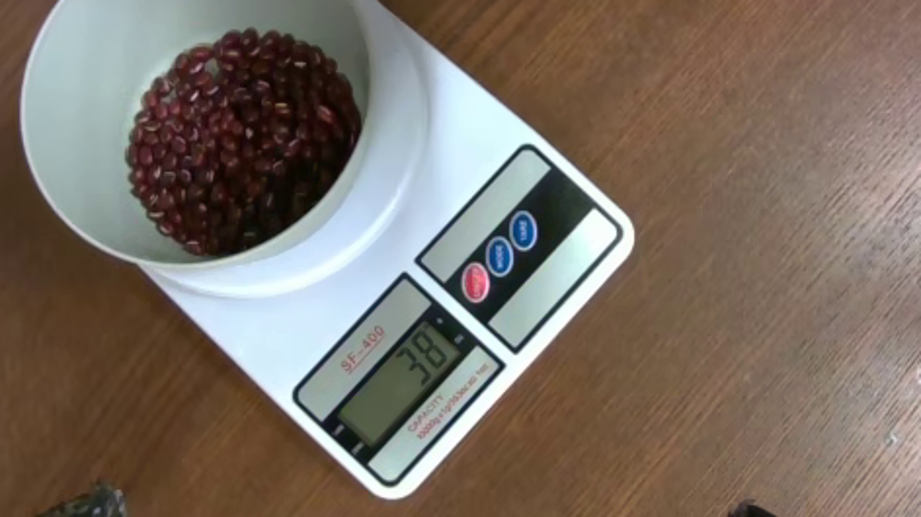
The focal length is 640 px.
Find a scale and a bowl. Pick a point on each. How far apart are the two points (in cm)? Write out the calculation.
Scale: at (385, 326), depth ≈ 25.4 cm
Bowl: at (147, 8), depth ≈ 23.2 cm
Difference in the image plane ≈ 14.6 cm
Depth difference = 25.4 − 23.2 = 2.2 cm
Distance = √(difference in the image plane² + depth difference²) = √(14.6² + 2.2²) = 14.8 cm
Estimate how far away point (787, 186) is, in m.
0.27
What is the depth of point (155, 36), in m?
0.24
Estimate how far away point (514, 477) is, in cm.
26.3
